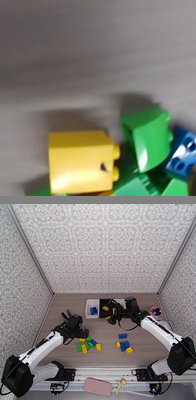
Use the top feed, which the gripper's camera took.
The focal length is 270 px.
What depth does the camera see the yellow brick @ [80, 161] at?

0.157 metres

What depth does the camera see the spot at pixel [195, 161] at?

0.186 metres

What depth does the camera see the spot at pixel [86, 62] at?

0.178 metres

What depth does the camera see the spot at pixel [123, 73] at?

0.184 metres

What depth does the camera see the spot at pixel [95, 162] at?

0.158 metres

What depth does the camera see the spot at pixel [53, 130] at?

0.182 metres

